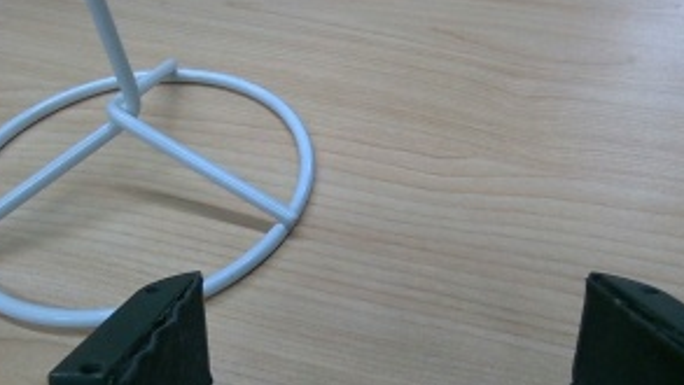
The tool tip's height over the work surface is 3.9 cm.
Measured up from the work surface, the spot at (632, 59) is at 0.0 cm.
